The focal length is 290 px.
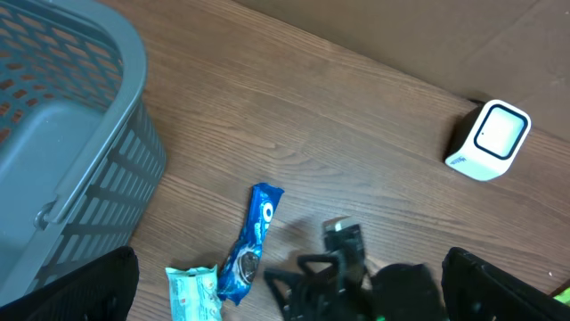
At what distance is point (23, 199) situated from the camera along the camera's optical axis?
0.438 meters

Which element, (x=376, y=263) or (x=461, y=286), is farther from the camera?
(x=376, y=263)

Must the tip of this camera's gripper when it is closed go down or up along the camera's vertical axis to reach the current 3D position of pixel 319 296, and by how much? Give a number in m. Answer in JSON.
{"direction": "down", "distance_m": 0.108}

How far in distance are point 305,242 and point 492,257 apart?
343 millimetres

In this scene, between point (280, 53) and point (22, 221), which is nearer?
point (22, 221)

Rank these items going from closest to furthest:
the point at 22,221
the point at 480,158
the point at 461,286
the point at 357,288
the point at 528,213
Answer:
the point at 461,286 < the point at 357,288 < the point at 22,221 < the point at 480,158 < the point at 528,213

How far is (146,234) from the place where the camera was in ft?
1.483

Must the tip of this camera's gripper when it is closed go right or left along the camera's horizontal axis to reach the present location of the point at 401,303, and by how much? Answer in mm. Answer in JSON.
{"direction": "right", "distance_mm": 92}

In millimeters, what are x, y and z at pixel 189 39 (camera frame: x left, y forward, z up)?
(190, 558, 237)

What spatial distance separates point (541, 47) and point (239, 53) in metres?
0.508

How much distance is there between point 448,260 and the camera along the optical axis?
0.086 m

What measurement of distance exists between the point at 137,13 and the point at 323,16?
0.364 meters

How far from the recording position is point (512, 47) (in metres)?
0.471

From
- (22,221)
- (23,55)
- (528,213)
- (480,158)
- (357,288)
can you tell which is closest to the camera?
(357,288)

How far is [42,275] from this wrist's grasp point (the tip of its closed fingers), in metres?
0.220

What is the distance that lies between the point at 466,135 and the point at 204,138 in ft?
1.539

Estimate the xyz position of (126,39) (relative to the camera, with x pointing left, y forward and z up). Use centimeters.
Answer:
(13.4, 23.8, 10.1)

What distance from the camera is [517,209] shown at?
1.805ft

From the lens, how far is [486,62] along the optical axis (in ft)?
1.691

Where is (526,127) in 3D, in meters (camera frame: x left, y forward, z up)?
(-0.418, 0.499, 0.061)

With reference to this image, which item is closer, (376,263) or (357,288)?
(357,288)

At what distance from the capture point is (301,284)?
1.035 feet

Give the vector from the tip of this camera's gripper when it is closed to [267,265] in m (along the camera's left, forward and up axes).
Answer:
(0.030, 0.368, -0.132)

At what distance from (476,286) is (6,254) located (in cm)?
57.8

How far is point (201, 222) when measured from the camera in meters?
0.468

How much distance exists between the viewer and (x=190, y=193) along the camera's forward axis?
477 millimetres

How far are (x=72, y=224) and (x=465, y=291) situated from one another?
0.919 ft
